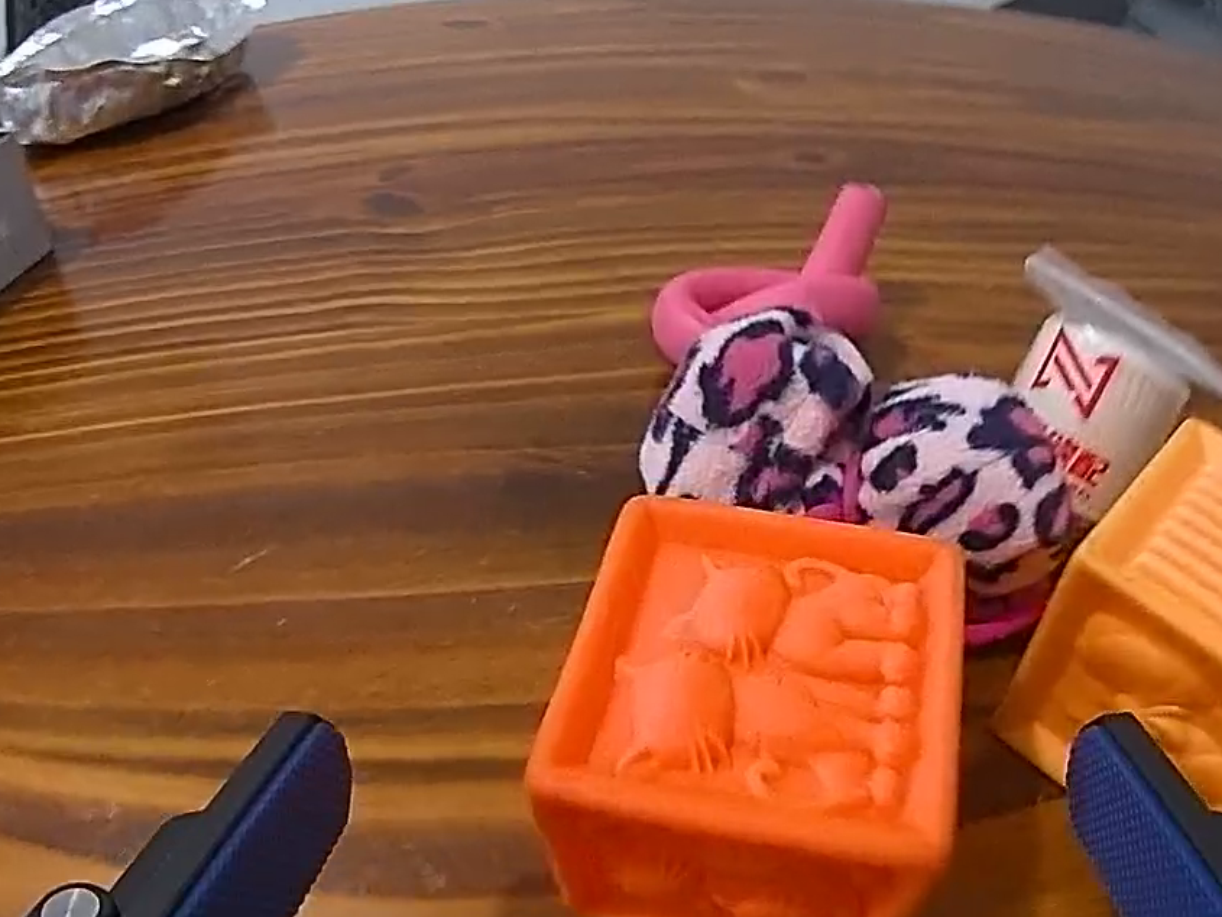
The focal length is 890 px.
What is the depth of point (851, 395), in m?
0.172
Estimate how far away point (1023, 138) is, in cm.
39.8
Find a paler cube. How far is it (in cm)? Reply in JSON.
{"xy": [1198, 605], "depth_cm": 12.4}
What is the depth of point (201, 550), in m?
0.191
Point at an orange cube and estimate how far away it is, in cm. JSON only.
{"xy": [751, 722], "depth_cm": 11.1}
